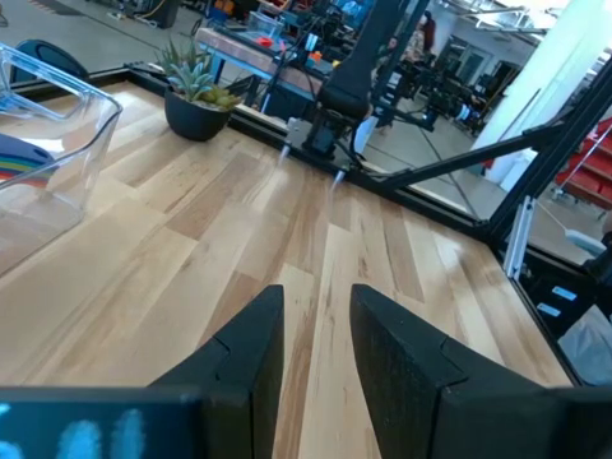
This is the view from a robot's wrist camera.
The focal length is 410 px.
How far back from the lens is the surface at (514, 55)? Give it in centimetres. 405.1
How far does the surface at (509, 232) lie from the point of view of this shot? Give it in centimetres. 78.7
What depth would a depth sensor at the camera report for the surface at (532, 92)? Give it in centimetres. 383.4
Which is nearer in depth, the surface at (180, 96) or the surface at (431, 394)? surface at (431, 394)
How far is the surface at (21, 56) from where the picture was taken? Give it in centimetres. 33.2
Looking at this photo, what's the depth of the surface at (386, 249)? Give it in centimetres. 59.0
